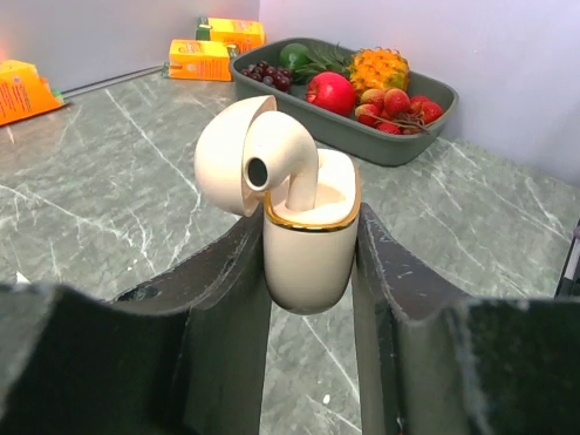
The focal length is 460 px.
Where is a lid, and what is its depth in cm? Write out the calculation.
Location: (220, 144)
Edges: (223, 210), (239, 101)
Apparent size = sqrt((239 - 223)^2 + (210 - 101)^2) = 110 px
Real size: about 2.5 cm
Depth = focal length * real size / apparent size = 460 * 2.5 / 110 = 10.5 cm
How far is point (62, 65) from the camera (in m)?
0.717
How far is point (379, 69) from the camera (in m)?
0.760
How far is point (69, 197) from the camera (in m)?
0.517
